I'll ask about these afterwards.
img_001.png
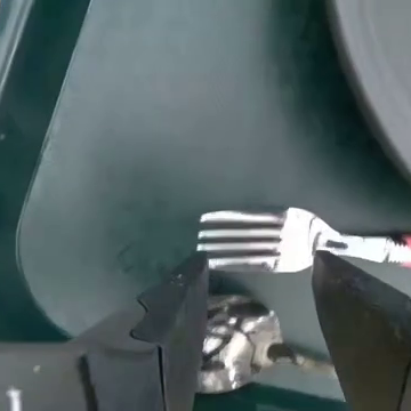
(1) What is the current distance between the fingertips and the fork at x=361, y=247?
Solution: 7.6 cm
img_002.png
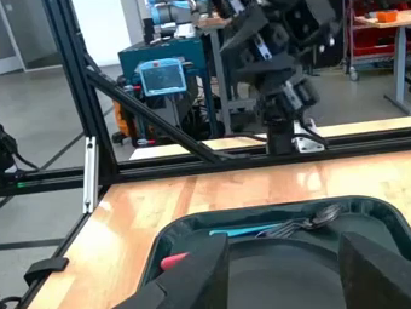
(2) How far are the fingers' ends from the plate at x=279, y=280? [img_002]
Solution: 35.1 cm
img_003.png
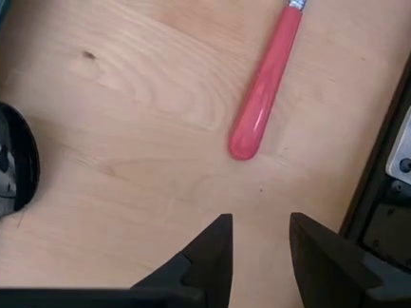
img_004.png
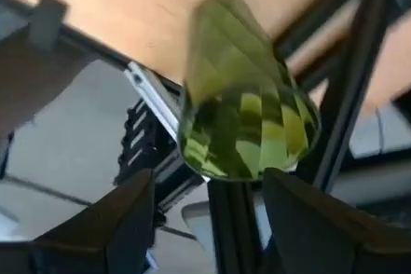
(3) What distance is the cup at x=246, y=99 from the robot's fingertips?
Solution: 8.8 cm
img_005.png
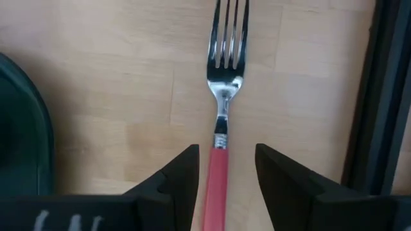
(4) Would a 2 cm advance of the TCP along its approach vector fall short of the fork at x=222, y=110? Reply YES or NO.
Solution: YES
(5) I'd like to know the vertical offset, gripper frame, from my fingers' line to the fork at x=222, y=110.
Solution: up: 1.1 cm
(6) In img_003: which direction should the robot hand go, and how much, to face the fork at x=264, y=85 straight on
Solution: right: 1.0 cm and up: 4.0 cm
